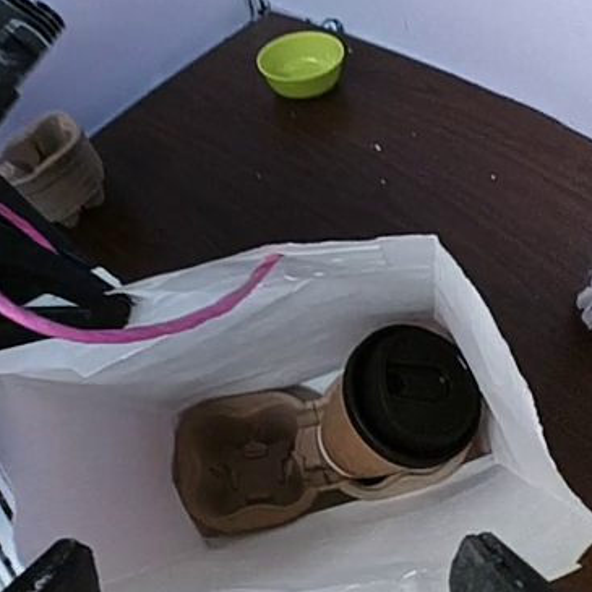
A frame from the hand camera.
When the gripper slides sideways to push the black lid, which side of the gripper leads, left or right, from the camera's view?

Right.

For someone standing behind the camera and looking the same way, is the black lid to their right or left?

Right.

